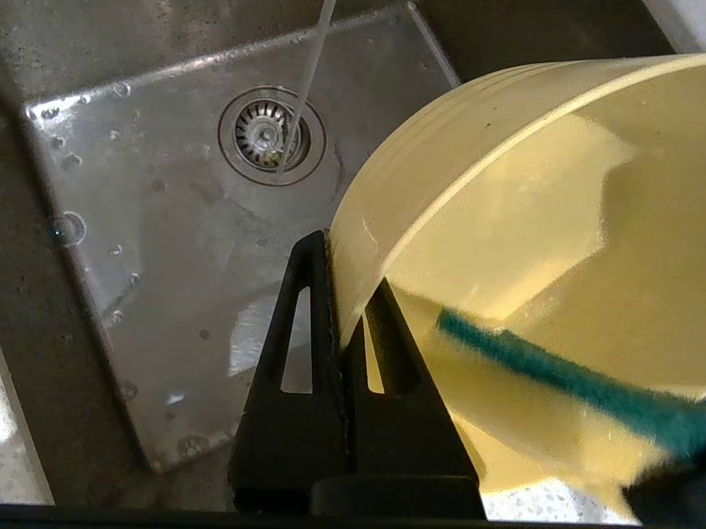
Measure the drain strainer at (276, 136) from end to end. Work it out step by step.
True span ≈ 11.8 cm
Endpoints: (219, 136), (324, 136)
Span in pixels = 324 − 219 = 105 px
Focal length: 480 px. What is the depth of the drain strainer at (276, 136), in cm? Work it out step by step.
Depth = focal length × true span ÷ span in pixels = 480 × 11.8 ÷ 105 = 53.9 cm
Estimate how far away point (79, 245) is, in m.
0.473
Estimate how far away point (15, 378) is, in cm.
24.9
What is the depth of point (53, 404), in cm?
28.4
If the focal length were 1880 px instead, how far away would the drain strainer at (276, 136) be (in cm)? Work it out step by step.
Depth = focal length × true span ÷ span in pixels = 1880 × 11.8 ÷ 105 = 211.3 cm
